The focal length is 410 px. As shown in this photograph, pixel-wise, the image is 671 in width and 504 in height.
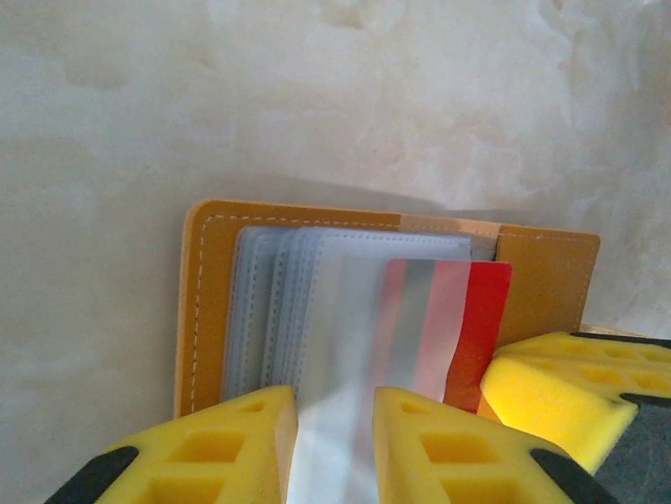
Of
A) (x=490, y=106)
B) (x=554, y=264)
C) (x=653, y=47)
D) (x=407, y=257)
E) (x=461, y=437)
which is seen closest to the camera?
(x=461, y=437)

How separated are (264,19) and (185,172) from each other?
3.6cm

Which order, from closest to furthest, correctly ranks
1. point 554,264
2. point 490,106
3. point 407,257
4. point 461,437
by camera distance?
1. point 461,437
2. point 407,257
3. point 490,106
4. point 554,264

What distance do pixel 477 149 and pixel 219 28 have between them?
0.280 ft

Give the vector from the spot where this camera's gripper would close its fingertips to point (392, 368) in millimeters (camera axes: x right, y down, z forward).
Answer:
(16, -5, 14)

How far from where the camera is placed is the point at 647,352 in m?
0.134

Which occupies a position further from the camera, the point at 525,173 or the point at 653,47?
the point at 653,47

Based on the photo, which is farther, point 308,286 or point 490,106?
point 490,106

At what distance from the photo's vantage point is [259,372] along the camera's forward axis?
3.60 inches

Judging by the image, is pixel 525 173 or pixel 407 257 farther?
pixel 525 173

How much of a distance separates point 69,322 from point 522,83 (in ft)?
0.477

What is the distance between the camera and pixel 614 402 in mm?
102

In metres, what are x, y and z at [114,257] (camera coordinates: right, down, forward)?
(-0.042, 0.000, 0.080)

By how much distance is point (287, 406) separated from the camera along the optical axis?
0.083 meters

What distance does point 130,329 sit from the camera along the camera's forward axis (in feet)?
0.276

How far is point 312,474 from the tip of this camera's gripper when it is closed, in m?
0.020

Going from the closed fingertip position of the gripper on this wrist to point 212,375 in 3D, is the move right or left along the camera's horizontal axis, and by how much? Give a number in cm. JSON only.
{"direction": "left", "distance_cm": 2.6}

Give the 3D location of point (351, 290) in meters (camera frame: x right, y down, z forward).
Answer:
(0.005, 0.008, 0.094)

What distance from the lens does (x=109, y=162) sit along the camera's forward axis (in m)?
0.076

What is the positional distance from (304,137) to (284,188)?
0.042 feet

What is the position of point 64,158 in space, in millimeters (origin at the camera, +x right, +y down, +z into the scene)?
(-47, -17, 72)

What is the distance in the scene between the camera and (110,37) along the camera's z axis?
2.84 inches

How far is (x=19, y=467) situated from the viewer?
78 millimetres

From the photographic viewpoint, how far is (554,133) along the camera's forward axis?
0.151 metres

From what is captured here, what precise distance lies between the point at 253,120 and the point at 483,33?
79 mm

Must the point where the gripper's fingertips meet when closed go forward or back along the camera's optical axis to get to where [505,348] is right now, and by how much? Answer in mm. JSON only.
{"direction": "forward", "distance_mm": 46}

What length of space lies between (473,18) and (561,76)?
5.1cm
